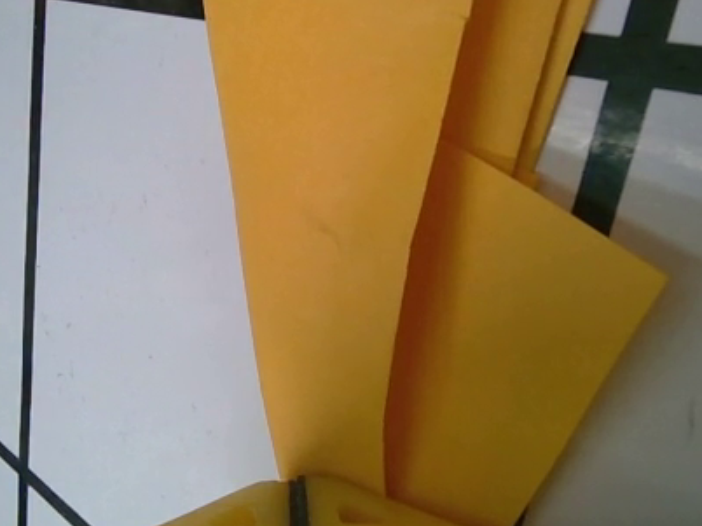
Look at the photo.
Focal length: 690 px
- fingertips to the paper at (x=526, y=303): 44 millimeters
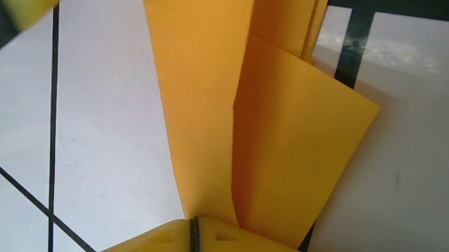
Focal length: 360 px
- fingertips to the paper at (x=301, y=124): 43 millimeters
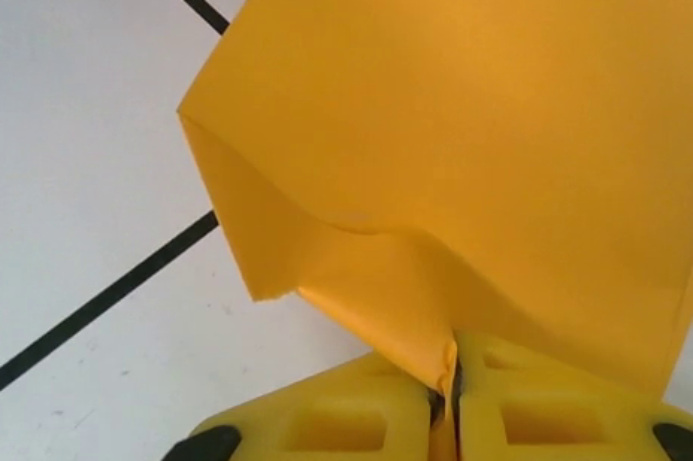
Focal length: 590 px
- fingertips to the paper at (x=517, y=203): 40 millimeters
